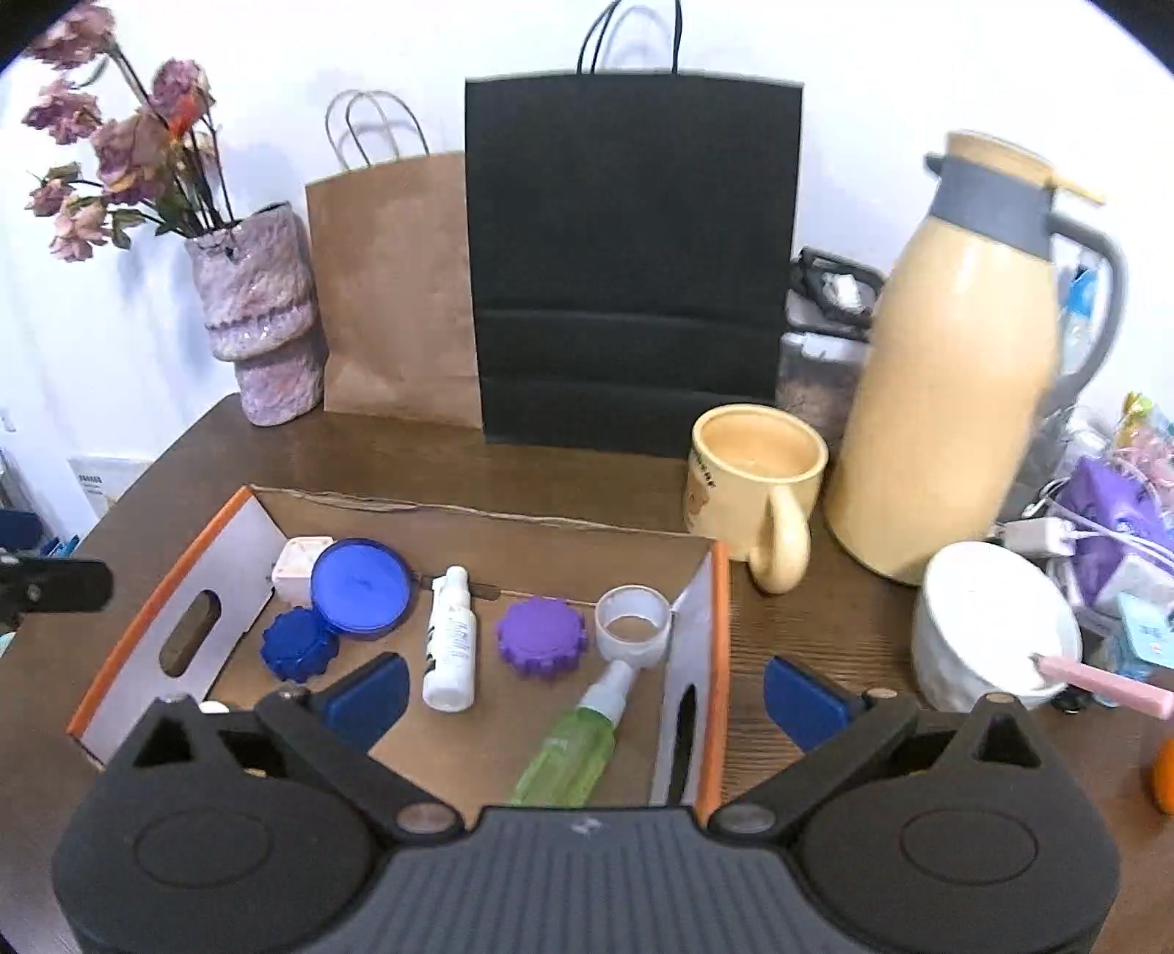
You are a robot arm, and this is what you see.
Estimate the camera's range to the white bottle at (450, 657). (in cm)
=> 28.7 cm
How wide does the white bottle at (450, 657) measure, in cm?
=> 2.8 cm
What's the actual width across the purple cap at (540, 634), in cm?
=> 5.3 cm
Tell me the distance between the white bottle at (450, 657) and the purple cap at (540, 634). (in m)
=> 0.055 m
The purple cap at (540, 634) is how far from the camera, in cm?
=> 31.2 cm
